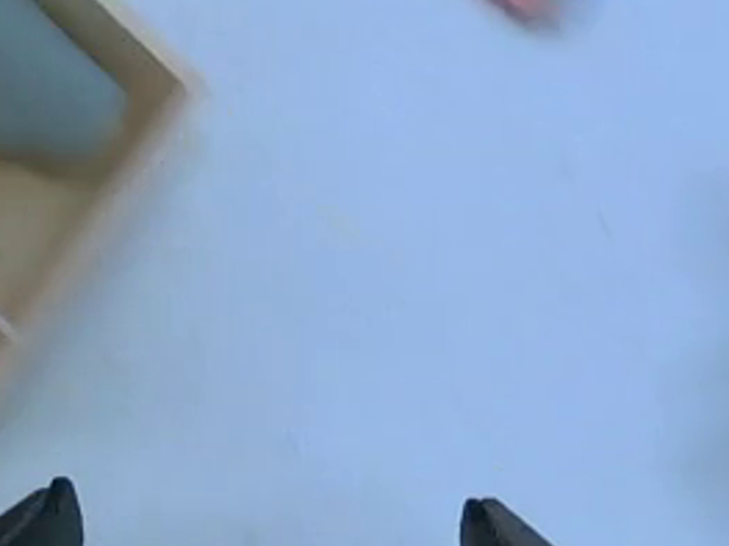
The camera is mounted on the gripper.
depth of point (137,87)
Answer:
367 mm.
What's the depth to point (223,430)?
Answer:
404 mm.
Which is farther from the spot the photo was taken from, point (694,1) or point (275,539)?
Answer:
Point (694,1).
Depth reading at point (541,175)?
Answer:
544 mm.
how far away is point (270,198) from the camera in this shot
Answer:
440 mm.
